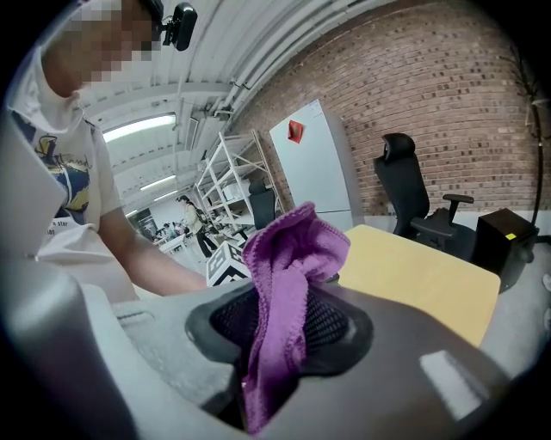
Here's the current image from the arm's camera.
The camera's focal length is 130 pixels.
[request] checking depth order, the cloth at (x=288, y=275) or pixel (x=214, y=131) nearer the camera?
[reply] the cloth at (x=288, y=275)
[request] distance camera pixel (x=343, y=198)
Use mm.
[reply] 865 millimeters
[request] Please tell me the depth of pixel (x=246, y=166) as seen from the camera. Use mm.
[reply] 1764 millimeters
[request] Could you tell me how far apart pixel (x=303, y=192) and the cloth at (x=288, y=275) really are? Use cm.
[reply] 104.4 centimeters
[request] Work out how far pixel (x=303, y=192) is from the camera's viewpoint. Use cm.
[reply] 108.2 centimeters
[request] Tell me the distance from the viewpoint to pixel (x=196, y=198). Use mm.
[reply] 4699 millimeters
